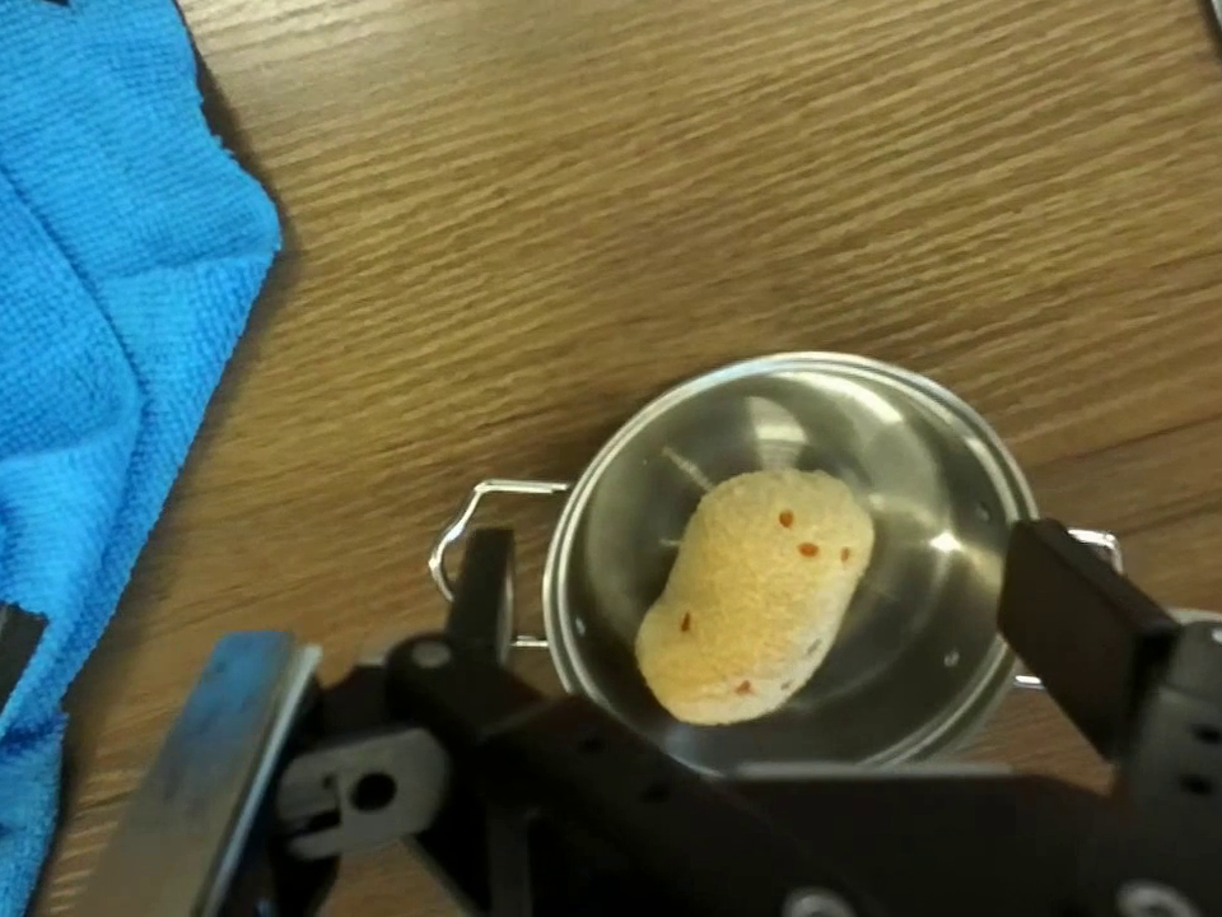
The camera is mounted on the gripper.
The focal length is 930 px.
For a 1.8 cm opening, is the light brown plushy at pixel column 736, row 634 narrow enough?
no
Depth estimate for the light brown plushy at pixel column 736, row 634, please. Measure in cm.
approx. 19.2 cm
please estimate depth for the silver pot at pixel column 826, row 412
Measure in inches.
approx. 7.9 in
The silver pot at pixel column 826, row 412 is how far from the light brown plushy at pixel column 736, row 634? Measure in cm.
approx. 5.1 cm
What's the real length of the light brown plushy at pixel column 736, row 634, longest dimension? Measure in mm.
approx. 59 mm
